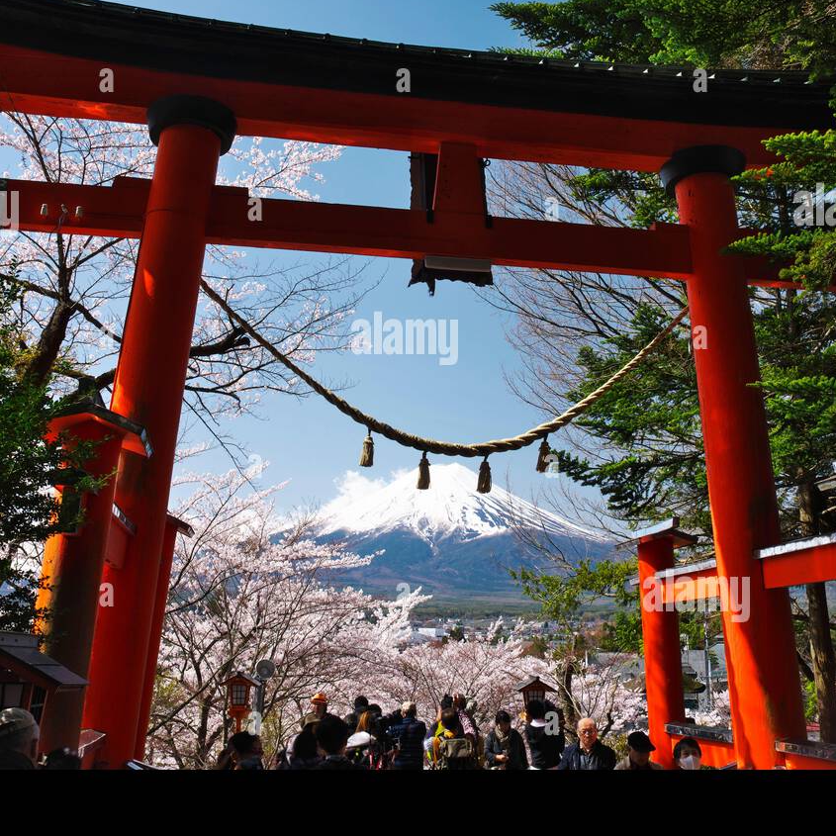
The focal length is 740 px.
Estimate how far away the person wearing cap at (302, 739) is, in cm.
415.6
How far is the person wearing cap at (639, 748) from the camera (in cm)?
448.8
